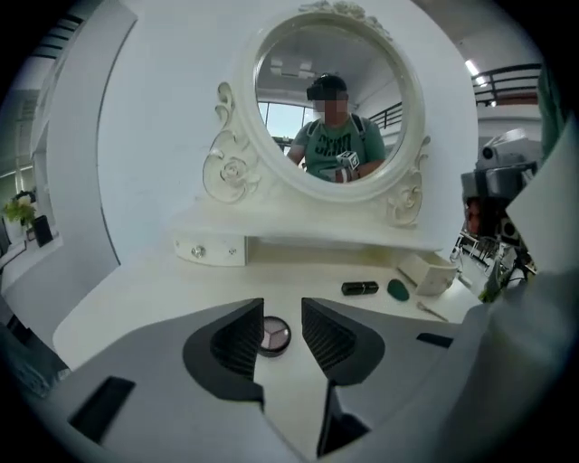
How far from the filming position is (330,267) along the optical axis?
0.981ft

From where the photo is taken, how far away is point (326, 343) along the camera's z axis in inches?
2.97

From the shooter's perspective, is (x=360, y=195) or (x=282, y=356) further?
(x=360, y=195)

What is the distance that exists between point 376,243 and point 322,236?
0.13m

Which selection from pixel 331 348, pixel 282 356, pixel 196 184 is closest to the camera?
pixel 331 348

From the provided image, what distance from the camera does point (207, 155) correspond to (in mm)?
276

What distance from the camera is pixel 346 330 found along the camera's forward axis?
59 mm

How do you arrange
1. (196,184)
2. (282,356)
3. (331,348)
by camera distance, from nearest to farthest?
(331,348)
(282,356)
(196,184)

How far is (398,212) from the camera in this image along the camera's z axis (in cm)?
36.0

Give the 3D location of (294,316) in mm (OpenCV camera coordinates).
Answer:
(8, 127, 182)

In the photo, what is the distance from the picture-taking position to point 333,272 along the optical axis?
0.926 ft

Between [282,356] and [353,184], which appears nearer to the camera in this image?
[282,356]

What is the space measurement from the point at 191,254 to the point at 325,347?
0.28 m

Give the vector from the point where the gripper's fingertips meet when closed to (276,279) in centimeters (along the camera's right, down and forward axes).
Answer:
(-3.2, 3.9, 13.6)

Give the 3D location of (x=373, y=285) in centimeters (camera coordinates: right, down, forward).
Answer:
(16.0, 10.4, 22.6)

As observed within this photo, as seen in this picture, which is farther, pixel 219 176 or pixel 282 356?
pixel 219 176

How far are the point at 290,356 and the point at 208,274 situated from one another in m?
0.20

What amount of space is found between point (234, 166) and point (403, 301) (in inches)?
18.54

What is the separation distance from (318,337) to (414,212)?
0.51 meters

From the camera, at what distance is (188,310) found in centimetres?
15.7

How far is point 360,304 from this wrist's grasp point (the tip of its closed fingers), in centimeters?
17.3

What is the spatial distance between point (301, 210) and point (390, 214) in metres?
0.28

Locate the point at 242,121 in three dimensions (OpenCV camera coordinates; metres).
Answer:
(-0.104, -0.246, 0.250)

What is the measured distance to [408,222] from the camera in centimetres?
37.8

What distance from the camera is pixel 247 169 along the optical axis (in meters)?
0.30

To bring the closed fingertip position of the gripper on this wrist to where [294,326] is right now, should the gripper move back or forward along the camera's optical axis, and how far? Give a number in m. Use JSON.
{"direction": "forward", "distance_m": 0.056}

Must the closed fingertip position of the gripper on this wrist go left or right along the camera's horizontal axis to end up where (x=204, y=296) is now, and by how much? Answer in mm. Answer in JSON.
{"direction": "left", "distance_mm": 145}
